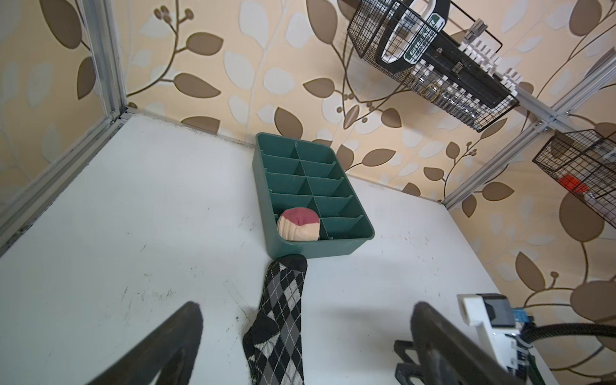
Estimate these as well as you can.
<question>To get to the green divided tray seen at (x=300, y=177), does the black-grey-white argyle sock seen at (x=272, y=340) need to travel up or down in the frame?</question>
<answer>up</answer>
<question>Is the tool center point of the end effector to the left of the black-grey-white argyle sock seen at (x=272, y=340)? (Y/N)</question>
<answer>N</answer>
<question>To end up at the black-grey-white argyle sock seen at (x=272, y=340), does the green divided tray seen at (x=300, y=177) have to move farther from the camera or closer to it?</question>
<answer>closer</answer>
